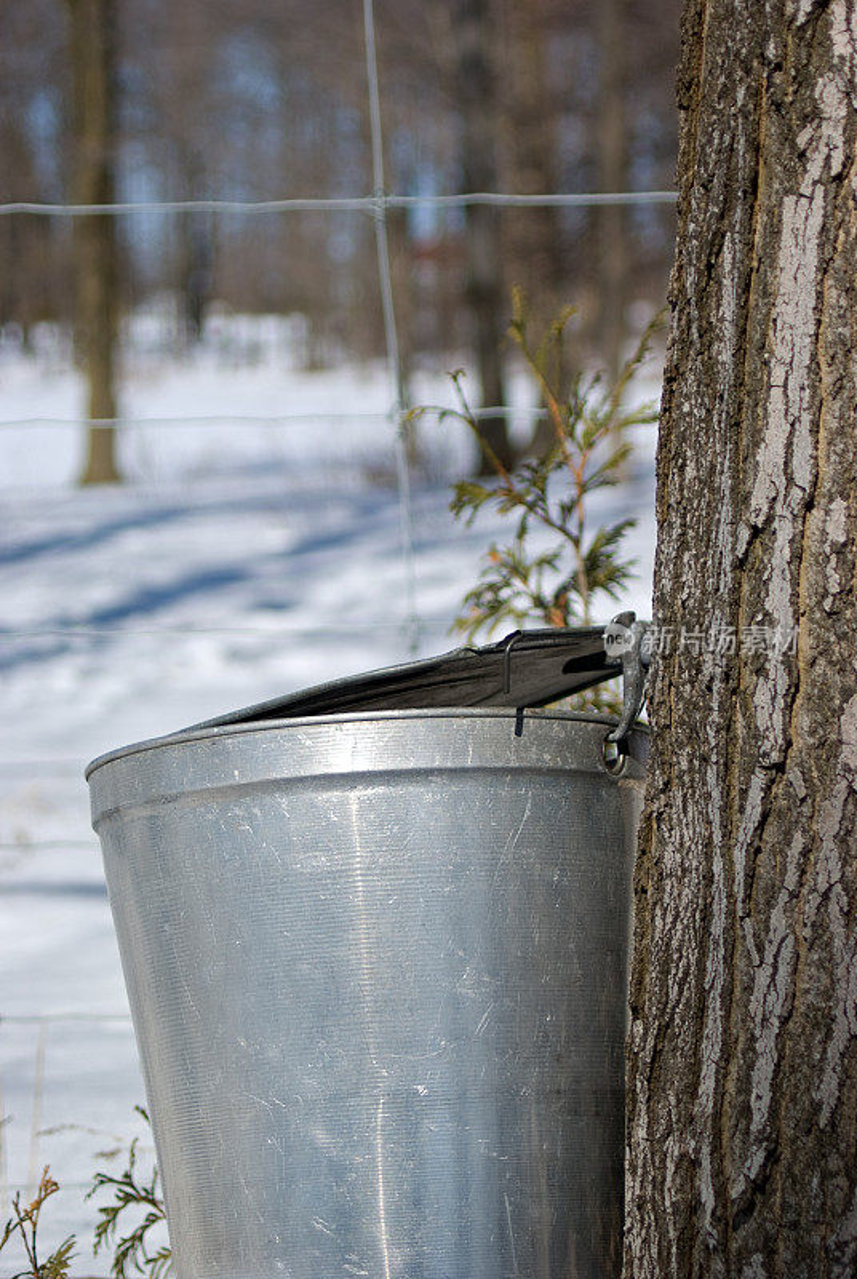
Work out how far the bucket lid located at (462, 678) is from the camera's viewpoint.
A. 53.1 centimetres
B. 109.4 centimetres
B
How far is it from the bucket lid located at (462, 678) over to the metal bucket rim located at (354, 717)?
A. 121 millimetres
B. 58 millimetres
A
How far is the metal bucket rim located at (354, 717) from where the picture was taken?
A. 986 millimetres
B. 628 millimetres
A
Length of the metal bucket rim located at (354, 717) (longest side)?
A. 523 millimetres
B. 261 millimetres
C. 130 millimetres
B
